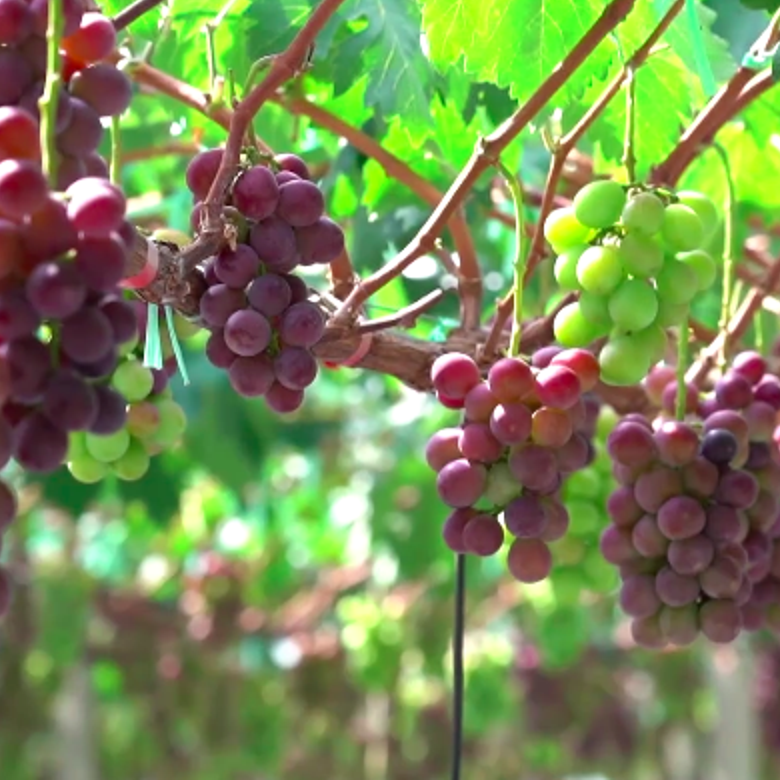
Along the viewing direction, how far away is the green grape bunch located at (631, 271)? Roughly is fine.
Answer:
47 in
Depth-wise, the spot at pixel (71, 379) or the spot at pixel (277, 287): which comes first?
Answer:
the spot at pixel (71, 379)
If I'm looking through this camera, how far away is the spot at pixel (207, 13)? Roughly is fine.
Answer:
63 in
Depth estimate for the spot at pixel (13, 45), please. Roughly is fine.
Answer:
37 in
